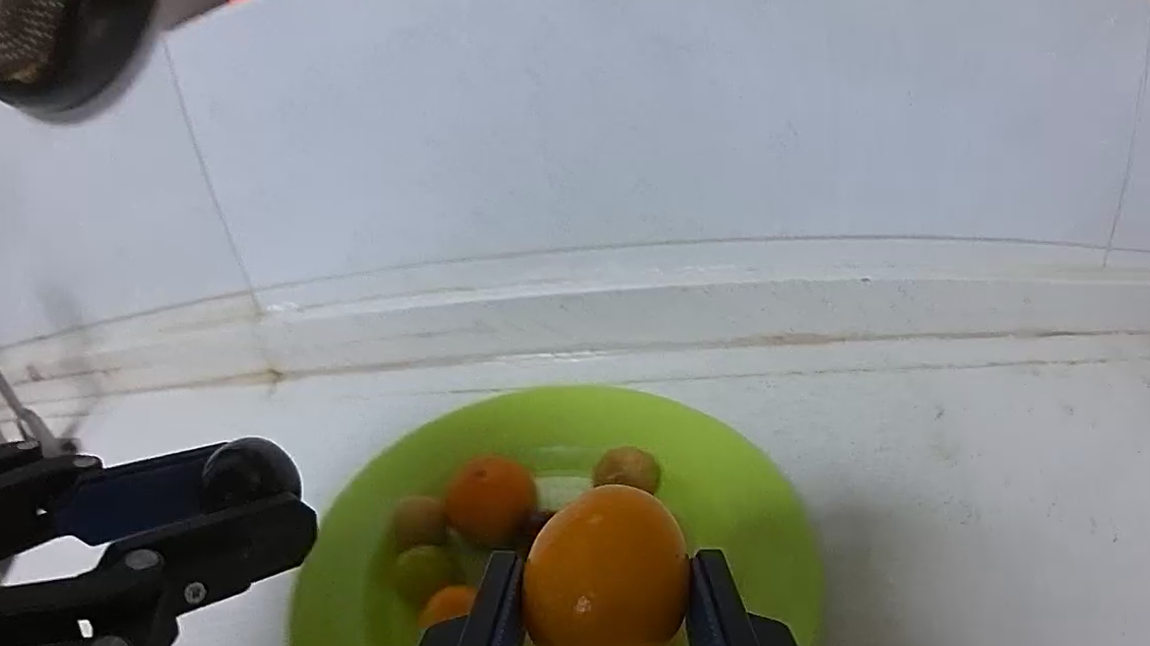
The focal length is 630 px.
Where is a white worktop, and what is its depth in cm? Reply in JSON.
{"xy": [1055, 566], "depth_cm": 22.6}
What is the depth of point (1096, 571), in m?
0.218
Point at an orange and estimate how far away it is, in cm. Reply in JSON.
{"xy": [604, 581], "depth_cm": 10.5}
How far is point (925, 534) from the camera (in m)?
0.252
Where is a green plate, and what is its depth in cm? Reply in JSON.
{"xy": [760, 515], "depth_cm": 25.2}
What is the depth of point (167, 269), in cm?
35.3
